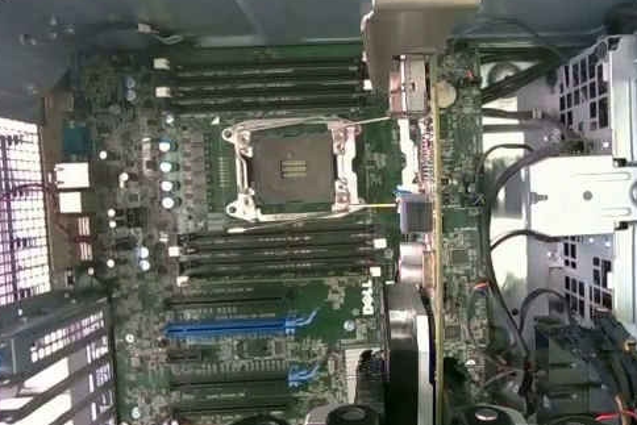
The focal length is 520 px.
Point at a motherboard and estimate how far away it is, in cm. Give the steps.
Pixel: (261, 183)
Opposite edges: (84, 264), (478, 237)
Span in pixels = √((478 - 84)² + (264 - 237)²) = 395 px
Physical span ≈ 29.3 cm
Depth = focal length · physical span / span in pixels = 520 · 29.3 / 395 = 38.6 cm
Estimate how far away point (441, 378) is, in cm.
13.3
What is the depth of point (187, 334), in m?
0.39
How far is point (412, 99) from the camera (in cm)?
14.2
